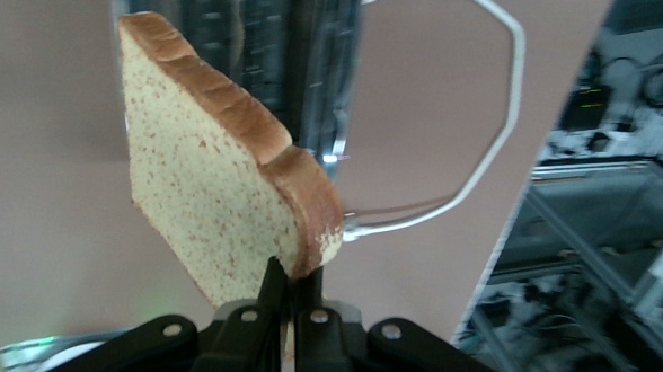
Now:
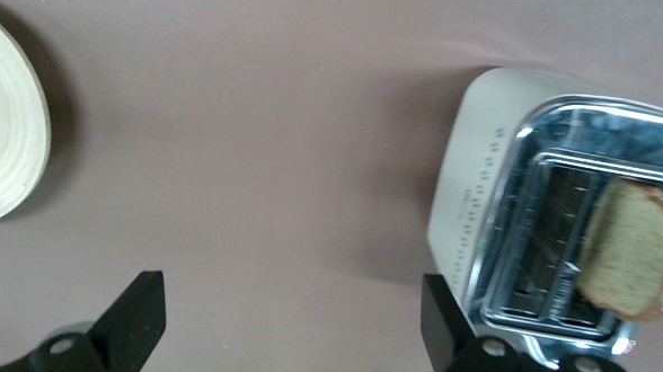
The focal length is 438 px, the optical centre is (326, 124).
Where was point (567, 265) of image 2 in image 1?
hidden
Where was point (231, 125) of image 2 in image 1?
out of view
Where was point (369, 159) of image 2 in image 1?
[49, 18]
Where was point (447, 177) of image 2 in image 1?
hidden
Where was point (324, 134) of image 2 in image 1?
out of view
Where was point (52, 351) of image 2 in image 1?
on the gripper
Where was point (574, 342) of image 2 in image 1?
hidden
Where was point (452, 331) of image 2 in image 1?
on the gripper
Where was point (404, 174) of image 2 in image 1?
[104, 30]
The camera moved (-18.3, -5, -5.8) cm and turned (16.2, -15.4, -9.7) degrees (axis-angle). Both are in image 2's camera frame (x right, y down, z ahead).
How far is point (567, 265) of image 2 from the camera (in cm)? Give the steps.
Same point in image 1: hidden, so can't triangulate
Depth ≈ 36.3 cm
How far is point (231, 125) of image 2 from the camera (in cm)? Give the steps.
Same point in image 1: out of view, so can't triangulate
Depth ≈ 52.8 cm
